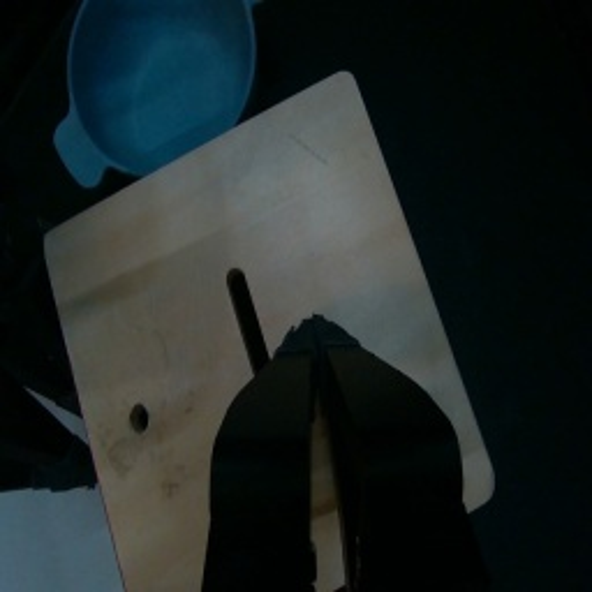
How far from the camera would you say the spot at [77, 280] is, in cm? around 14.5 cm
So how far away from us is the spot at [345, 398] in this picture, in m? around 0.089 m
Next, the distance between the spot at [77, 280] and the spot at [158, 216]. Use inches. around 1.5 in
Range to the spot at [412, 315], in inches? around 5.5 in
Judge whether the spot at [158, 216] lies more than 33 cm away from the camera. nope
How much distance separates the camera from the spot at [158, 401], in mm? around 139 mm
